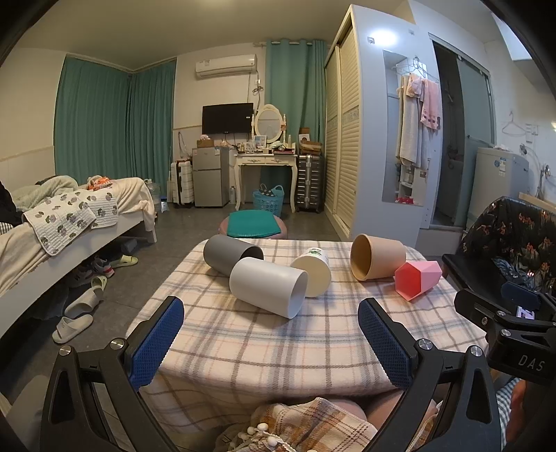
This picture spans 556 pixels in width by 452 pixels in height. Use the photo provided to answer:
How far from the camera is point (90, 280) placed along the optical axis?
103.2 cm

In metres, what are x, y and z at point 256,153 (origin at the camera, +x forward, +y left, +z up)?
(2.436, 0.165, 1.023)

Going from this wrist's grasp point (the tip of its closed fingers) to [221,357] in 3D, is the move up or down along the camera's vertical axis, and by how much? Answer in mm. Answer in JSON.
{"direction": "down", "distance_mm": 108}

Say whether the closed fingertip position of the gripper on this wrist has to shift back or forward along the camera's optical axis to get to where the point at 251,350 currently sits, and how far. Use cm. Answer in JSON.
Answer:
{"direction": "forward", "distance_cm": 10.6}

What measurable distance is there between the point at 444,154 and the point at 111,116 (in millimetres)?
4817

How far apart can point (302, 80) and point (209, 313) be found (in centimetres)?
304.8

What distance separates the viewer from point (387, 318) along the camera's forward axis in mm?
82

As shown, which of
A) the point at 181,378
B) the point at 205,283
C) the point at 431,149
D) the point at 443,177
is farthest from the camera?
the point at 443,177

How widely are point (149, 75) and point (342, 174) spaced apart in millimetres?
3452

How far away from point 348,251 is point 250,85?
2910 millimetres

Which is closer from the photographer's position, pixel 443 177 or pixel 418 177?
pixel 418 177

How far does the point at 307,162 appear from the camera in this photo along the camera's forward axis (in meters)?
2.356

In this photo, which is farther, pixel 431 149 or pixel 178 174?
pixel 178 174

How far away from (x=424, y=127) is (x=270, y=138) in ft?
6.401

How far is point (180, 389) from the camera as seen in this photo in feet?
0.665

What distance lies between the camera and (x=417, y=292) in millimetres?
287

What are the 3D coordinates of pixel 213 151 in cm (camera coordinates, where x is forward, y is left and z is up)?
(247.9, 71.6, 109.2)

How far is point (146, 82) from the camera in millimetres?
2409

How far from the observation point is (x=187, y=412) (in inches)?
8.40

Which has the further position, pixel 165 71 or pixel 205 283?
pixel 165 71

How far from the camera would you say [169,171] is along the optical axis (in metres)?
3.009

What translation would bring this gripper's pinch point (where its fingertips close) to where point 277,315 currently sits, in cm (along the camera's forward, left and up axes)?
(16.9, -1.1, -7.8)

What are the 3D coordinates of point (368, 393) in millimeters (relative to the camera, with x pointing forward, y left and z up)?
(183, -116, -182)

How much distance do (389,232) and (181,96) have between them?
3252 millimetres

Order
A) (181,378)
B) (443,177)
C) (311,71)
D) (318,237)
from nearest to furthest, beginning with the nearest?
(181,378)
(318,237)
(443,177)
(311,71)

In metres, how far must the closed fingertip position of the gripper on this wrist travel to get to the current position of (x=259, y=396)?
0.153

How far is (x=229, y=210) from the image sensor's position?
263.7cm
